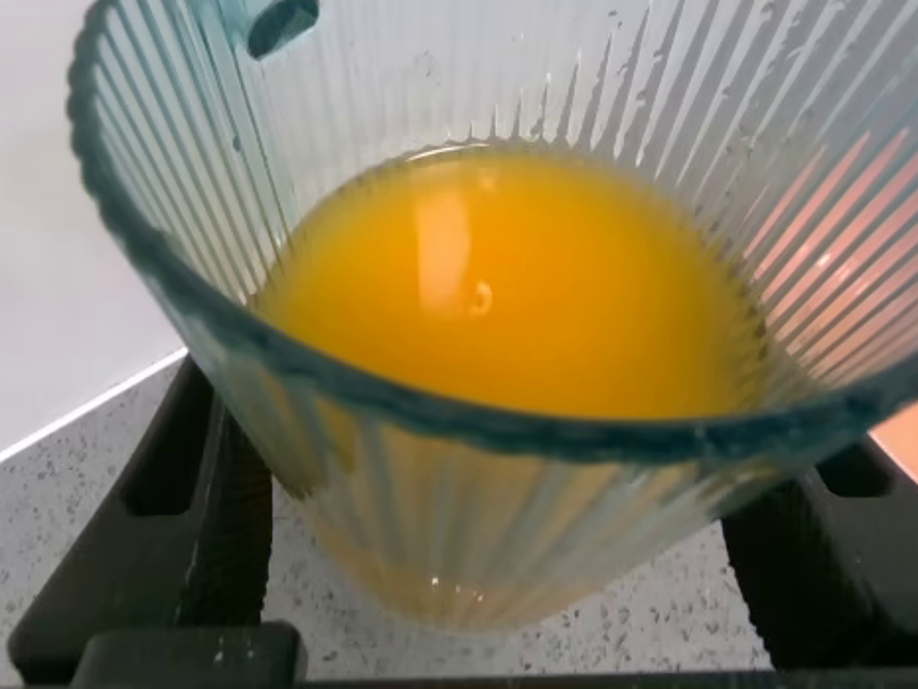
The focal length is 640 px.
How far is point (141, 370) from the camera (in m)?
0.321
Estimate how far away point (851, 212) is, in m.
0.083
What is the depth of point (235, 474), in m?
0.081
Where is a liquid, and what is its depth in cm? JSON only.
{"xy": [496, 275], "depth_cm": 11.6}
